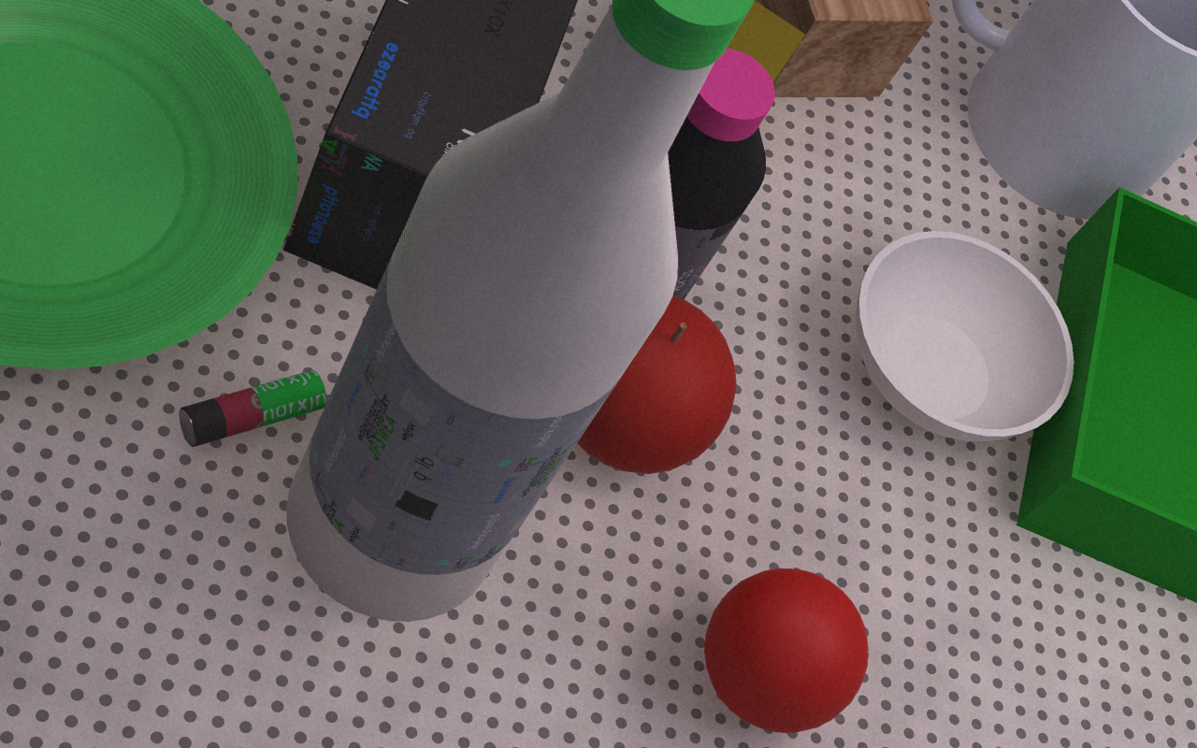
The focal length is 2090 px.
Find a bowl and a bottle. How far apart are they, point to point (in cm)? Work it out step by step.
Bowl: at (962, 338), depth ≈ 85.3 cm
Bottle: at (504, 321), depth ≈ 55.8 cm
Gap in the image plane ≈ 17.4 cm
Depth gap = 85.3 - 55.8 = 29.5 cm
Total distance = sqrt(gap in the image plane^2 + depth gap^2) = sqrt(17.4^2 + 29.5^2) = 34.2 cm
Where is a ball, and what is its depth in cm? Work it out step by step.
Pixel: (786, 650)
Edges: (704, 650), (868, 650)
Span in pixels = 868 - 704 = 164 px
True span ≈ 5.6 cm
Depth = focal length * true span / span in pixels = 2090 * 5.6 / 164 = 71.4 cm
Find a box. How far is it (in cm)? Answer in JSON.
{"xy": [416, 116], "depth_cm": 72.7}
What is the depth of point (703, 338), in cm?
74.1
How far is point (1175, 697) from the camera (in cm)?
80.4
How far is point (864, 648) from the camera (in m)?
0.715
